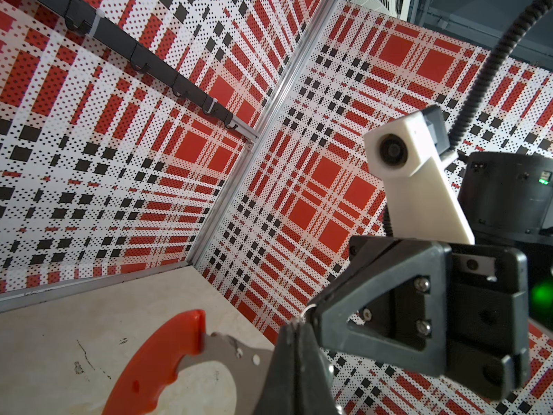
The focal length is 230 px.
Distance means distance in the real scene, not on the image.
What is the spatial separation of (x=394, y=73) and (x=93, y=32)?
663 mm

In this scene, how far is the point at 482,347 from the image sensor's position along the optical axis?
0.110 meters

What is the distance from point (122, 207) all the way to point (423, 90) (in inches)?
31.84

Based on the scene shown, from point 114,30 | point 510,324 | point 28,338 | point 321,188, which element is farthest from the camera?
point 321,188

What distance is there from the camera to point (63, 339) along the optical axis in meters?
0.427

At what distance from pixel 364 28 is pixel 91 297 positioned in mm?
940

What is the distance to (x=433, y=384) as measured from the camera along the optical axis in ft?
1.858

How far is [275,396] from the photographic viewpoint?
2.43 inches

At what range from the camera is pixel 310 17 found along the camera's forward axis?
68.5 centimetres

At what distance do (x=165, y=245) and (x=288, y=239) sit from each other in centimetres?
37.6

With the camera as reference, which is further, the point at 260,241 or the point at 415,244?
the point at 260,241

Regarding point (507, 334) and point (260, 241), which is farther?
point (260, 241)

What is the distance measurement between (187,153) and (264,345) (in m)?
0.524

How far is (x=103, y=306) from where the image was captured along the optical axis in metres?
0.516

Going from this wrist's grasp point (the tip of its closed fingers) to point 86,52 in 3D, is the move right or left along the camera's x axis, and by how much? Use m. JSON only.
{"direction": "left", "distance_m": 0.285}

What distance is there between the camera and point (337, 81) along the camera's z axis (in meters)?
0.692

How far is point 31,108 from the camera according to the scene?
365 mm

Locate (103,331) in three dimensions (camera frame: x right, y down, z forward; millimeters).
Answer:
(-324, 218, 472)

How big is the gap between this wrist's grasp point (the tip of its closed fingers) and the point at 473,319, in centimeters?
10.0

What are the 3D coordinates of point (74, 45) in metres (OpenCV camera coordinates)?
(-0.284, -0.214, 0.353)

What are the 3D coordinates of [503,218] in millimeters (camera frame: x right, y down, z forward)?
(167, 8, 159)

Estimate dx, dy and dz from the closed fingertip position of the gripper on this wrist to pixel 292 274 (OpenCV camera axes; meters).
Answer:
(0.047, 0.145, 0.633)

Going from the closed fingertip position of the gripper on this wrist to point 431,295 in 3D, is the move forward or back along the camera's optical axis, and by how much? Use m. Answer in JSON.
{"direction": "forward", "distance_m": 0.024}

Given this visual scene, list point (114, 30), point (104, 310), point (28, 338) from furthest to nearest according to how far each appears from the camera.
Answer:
point (104, 310), point (28, 338), point (114, 30)

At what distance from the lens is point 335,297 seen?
4.25 inches

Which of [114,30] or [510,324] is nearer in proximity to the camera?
[510,324]

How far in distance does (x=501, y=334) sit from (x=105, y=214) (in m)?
0.660
